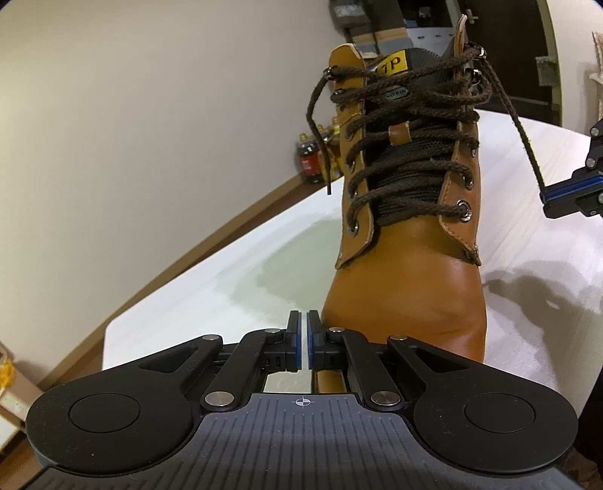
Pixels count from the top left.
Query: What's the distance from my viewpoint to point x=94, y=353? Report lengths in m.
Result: 1.46
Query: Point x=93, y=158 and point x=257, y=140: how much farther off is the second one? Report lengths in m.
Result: 0.65
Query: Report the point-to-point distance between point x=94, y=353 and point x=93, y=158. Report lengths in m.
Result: 1.27
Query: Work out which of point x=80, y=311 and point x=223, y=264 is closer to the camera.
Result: point x=223, y=264
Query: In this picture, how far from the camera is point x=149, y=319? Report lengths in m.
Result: 0.33
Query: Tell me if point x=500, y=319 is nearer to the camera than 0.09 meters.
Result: Nope.
